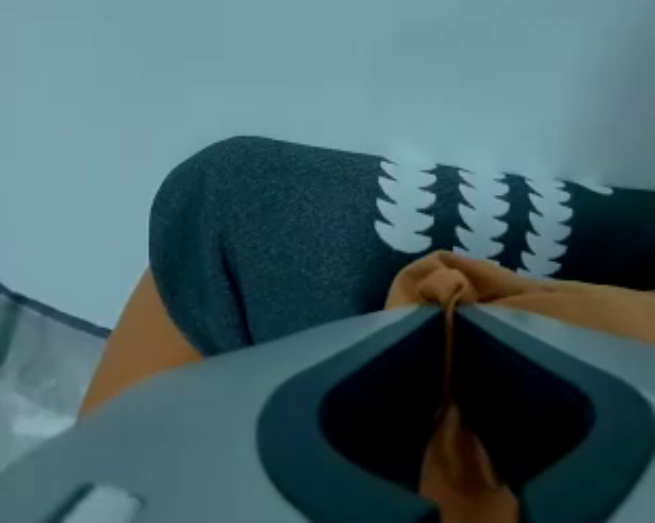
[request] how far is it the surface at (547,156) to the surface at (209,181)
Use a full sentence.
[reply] The 3D distance between the surface at (547,156) and the surface at (209,181) comes to 12.3 inches.
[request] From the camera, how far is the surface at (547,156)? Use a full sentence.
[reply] The surface at (547,156) lies at roughly 9.6 inches from the camera.
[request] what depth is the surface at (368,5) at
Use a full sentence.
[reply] Judging by eye, the surface at (368,5) is 7.0 inches from the camera.
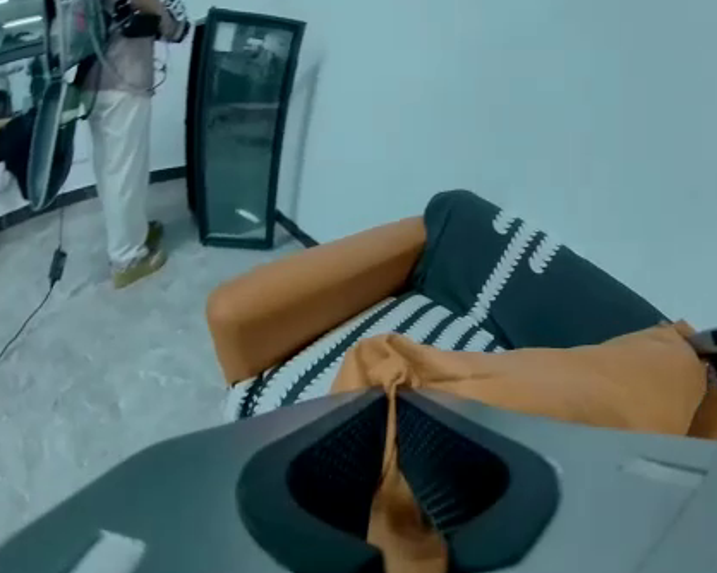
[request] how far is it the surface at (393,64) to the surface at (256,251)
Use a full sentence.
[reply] The 3D distance between the surface at (393,64) and the surface at (256,251) comes to 40.8 inches.
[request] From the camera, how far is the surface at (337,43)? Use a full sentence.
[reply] The surface at (337,43) lies at roughly 30.5 inches from the camera.
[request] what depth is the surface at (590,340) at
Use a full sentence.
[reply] Judging by eye, the surface at (590,340) is 19.1 inches from the camera.
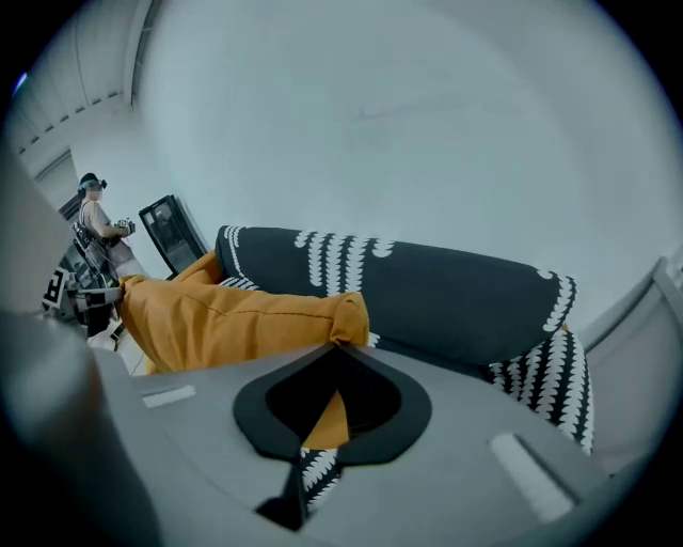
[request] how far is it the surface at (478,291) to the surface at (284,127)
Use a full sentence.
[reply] The 3D distance between the surface at (478,291) and the surface at (284,127) comes to 26.5 inches.
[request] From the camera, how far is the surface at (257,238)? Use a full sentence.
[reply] The surface at (257,238) lies at roughly 26.2 inches from the camera.
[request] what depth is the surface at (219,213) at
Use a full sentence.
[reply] Judging by eye, the surface at (219,213) is 32.9 inches from the camera.
